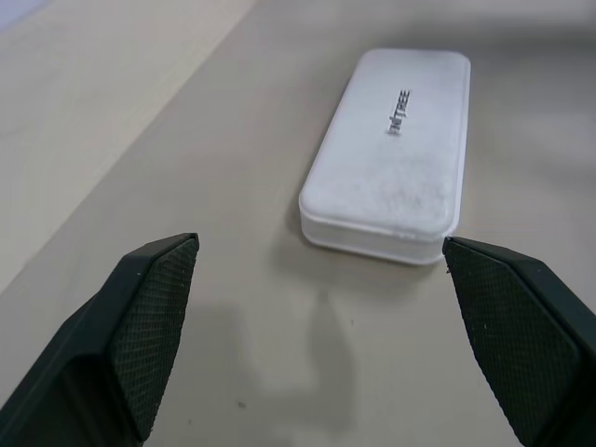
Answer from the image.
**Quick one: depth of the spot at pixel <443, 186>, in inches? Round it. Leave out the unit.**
8

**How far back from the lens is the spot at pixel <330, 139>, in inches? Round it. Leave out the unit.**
9

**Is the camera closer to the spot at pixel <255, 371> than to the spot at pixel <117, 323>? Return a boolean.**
False

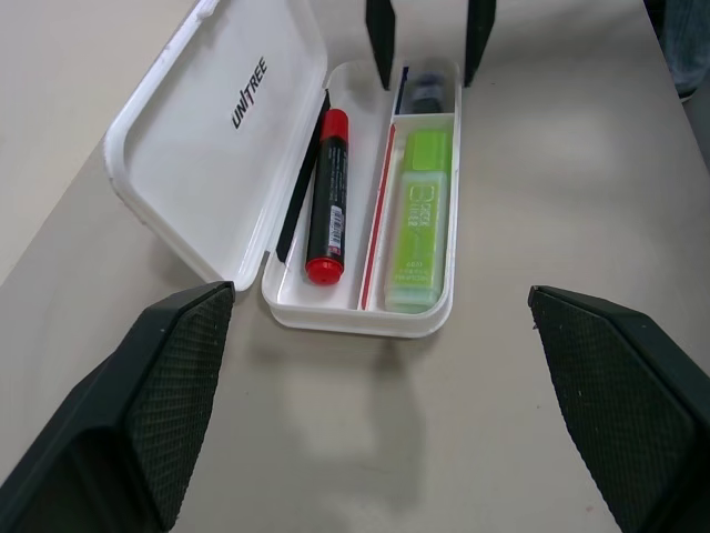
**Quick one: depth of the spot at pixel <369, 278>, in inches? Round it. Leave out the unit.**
8

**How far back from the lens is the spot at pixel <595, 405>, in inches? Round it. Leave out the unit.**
3

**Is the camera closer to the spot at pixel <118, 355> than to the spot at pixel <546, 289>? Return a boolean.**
True

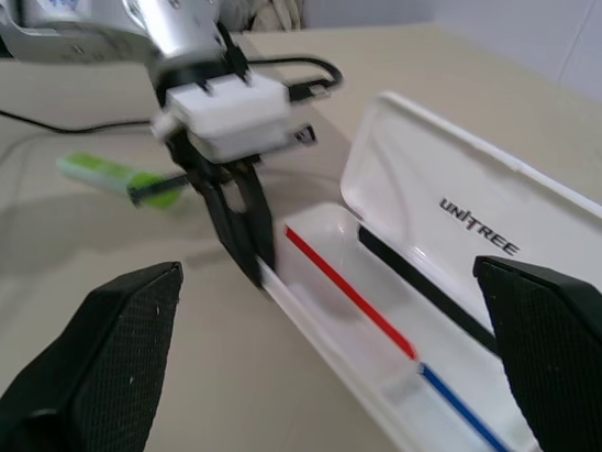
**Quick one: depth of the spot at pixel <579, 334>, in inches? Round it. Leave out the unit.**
3

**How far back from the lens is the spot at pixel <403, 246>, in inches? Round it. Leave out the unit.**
12

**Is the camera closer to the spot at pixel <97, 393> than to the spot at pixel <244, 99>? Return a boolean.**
True

